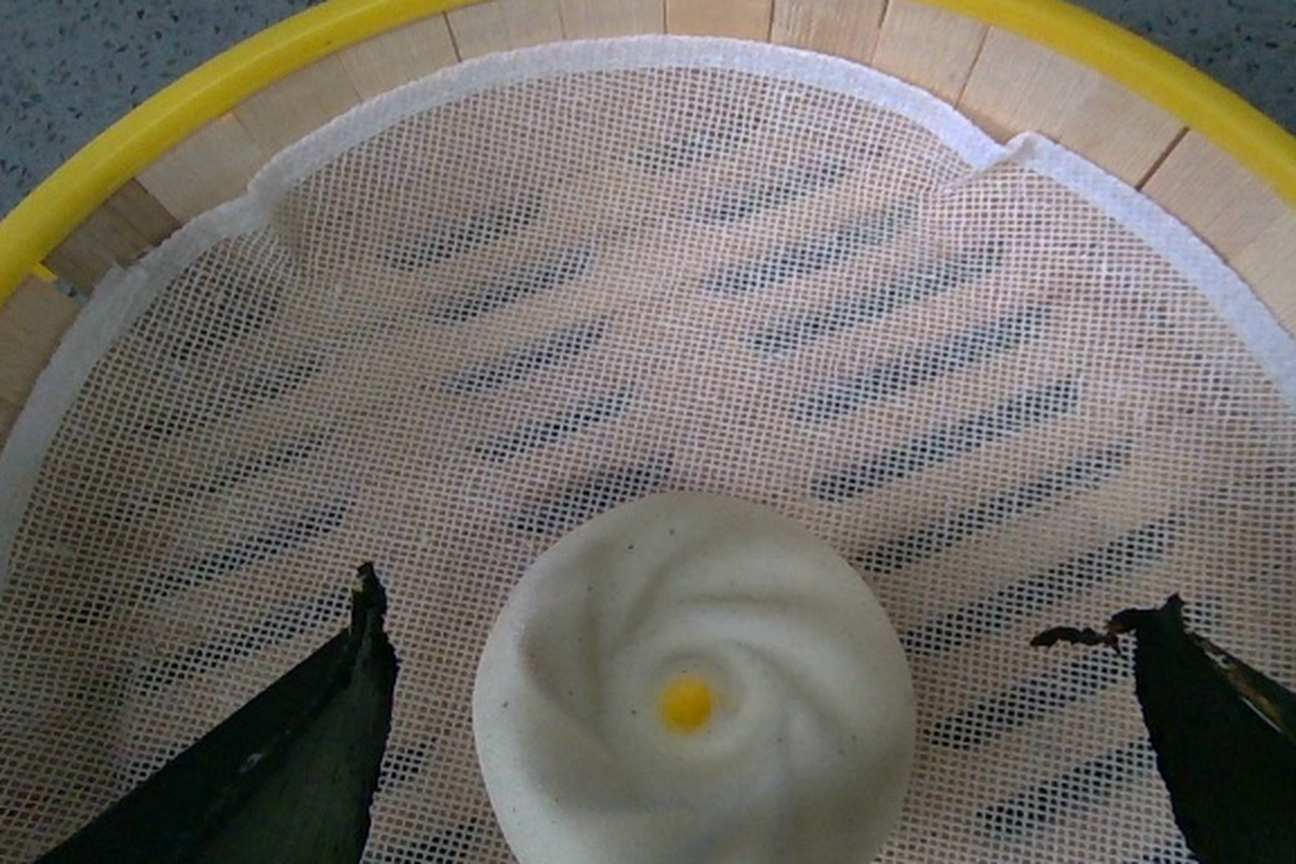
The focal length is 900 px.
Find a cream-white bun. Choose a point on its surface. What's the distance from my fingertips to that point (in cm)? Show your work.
Where the fingertips would meet: pixel (753, 650), depth: about 10.2 cm
Cream-white bun: pixel (698, 705), depth: about 9.6 cm
Ahead = object depth - fingertip depth = 9.6 - 10.2 = -0.6 cm
Right of the fingertips: about -0.6 cm
Down from the fingertips: about 0.5 cm
Total distance = sqrt(ahead^2 + right^2 + down^2) = sqrt((-0.6)^2 + (-0.6)^2 + 0.5^2) = 1.0 cm
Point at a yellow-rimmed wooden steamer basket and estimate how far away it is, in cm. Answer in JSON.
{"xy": [982, 448], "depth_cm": 14.3}
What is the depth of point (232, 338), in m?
0.145
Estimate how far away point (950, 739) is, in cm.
12.8
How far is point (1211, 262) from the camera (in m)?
0.133
